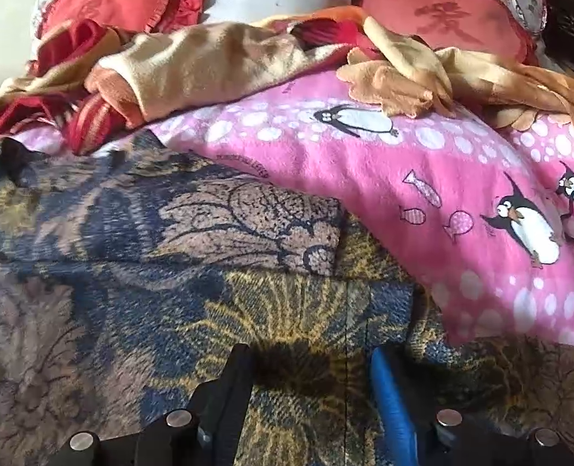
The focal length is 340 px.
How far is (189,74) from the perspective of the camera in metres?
0.225

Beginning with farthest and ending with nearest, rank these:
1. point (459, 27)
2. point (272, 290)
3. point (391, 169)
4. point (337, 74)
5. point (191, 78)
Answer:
point (459, 27) > point (337, 74) > point (191, 78) > point (391, 169) > point (272, 290)

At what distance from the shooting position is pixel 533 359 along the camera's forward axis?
0.399ft

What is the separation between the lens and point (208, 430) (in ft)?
0.225

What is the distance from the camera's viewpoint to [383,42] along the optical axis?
0.250m

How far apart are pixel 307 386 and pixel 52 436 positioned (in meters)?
0.130

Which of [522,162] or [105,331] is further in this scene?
[522,162]

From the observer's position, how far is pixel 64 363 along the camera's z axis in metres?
0.128

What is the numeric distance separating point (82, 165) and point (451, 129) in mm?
242

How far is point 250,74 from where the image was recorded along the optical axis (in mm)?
252

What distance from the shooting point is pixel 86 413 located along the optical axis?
0.117m

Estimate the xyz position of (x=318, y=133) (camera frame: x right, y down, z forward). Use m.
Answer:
(0.018, -0.059, 0.194)

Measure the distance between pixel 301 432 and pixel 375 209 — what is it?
0.108m

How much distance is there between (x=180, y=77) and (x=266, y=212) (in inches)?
6.50

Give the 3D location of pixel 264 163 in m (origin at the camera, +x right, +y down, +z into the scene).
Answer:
(-0.012, -0.037, 0.177)

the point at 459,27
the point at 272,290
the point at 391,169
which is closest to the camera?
the point at 272,290

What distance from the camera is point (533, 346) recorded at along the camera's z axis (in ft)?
0.415

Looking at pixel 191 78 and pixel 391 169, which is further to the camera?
pixel 191 78

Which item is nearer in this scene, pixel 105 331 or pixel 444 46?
pixel 105 331

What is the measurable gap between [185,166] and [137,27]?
51.1 centimetres

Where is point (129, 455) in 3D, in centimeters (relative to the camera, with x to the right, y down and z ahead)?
(-3.8, 5.1, 6.0)

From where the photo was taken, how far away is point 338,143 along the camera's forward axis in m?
0.186

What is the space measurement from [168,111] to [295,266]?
17.7 cm
